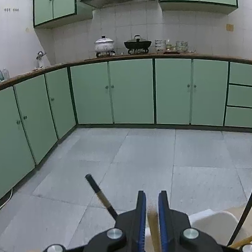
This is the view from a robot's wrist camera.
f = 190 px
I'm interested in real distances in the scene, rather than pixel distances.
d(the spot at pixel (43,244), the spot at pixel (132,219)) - 104 centimetres
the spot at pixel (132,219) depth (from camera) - 9 centimetres
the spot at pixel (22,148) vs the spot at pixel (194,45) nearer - the spot at pixel (22,148)
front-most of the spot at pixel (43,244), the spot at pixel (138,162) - the spot at pixel (43,244)
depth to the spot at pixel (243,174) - 118 centimetres
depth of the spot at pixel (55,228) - 93 centimetres
